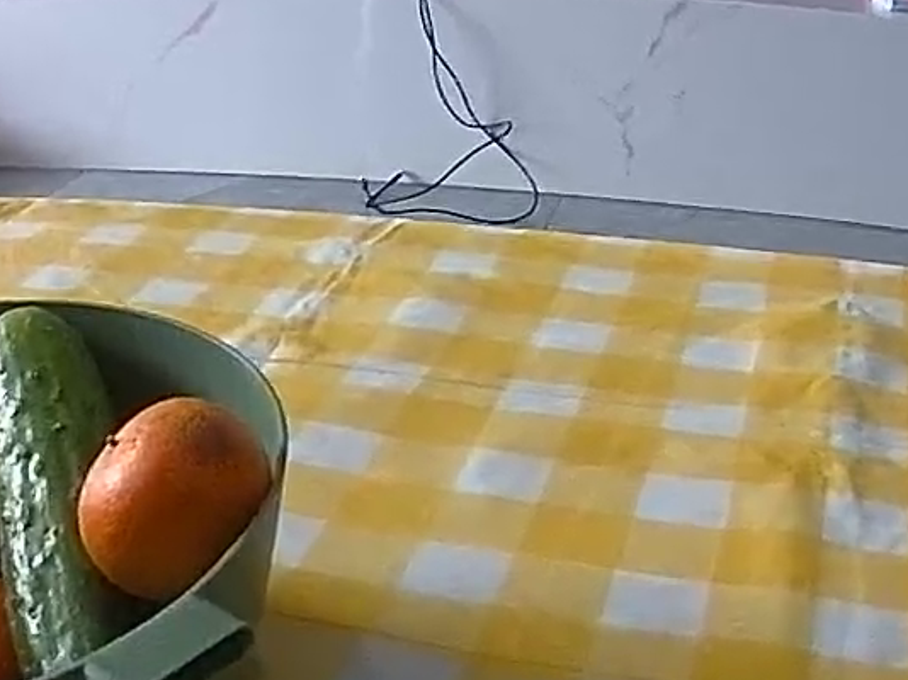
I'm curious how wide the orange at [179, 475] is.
47 mm
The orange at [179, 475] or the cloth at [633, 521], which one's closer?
the orange
